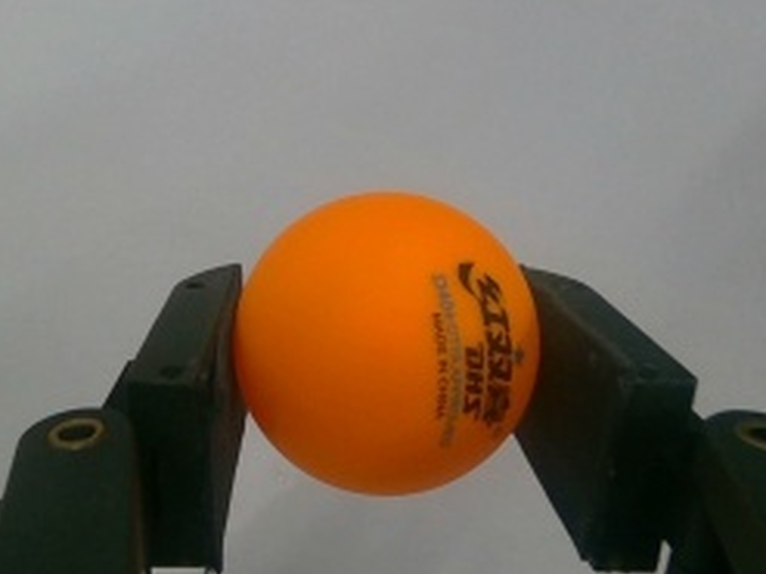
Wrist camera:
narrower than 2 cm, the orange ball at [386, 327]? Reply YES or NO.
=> NO
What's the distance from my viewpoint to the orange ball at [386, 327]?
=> 8.2 cm
